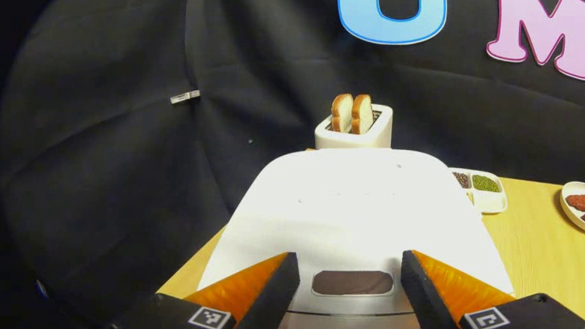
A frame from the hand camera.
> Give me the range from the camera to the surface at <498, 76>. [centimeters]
Approximately 37.6 cm.
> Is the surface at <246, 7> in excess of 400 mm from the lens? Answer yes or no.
Yes.
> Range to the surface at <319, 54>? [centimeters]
Approximately 57.0 cm.
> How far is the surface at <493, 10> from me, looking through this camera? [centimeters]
Approximately 29.1 cm.
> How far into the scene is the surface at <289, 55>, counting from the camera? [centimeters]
Approximately 60.6 cm.
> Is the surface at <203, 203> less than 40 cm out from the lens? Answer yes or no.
No.
